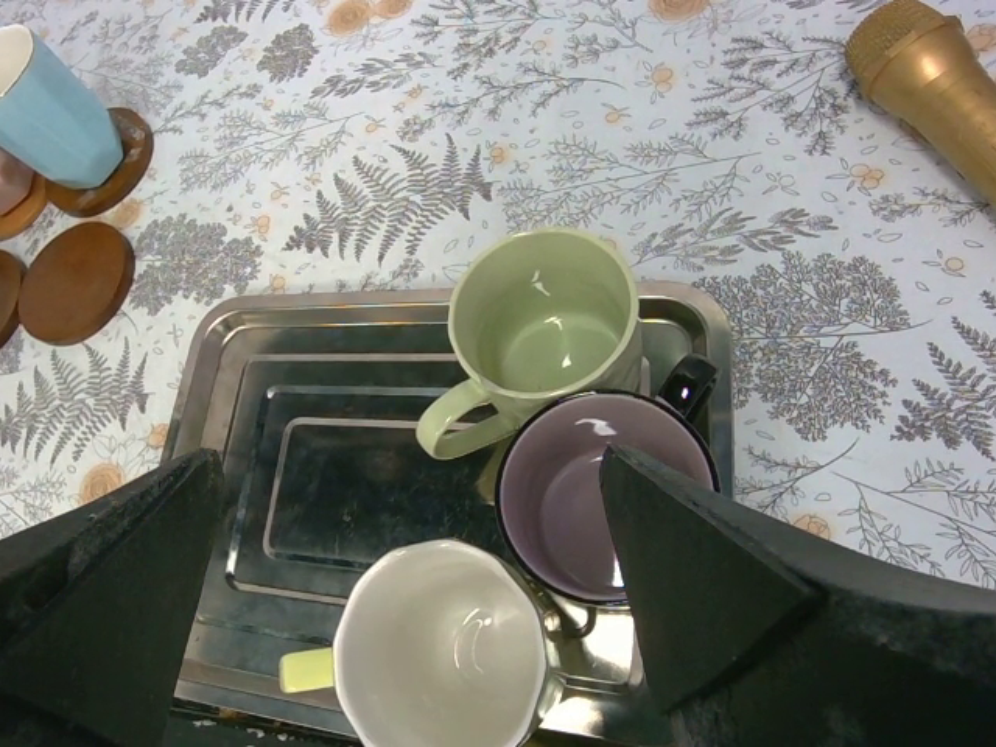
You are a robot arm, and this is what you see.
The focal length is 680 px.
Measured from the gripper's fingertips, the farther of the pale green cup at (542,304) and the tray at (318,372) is the tray.
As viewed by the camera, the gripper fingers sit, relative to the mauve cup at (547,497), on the left.
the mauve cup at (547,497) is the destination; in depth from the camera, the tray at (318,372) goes closer
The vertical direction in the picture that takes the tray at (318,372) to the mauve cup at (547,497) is down.
